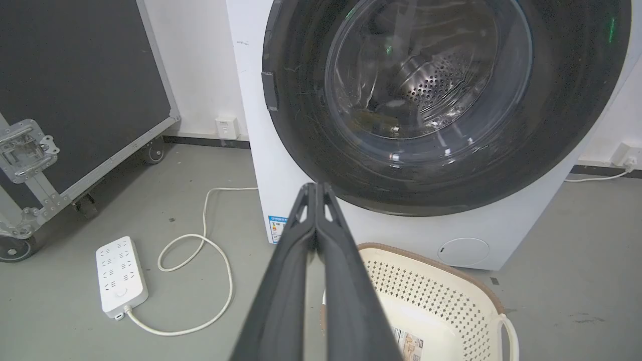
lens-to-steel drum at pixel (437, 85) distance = 415 millimetres
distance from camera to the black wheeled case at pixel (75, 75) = 679 millimetres
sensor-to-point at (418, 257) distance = 508 millimetres
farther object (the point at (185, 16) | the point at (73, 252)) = the point at (185, 16)
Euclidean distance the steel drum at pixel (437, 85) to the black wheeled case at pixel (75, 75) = 959 millimetres
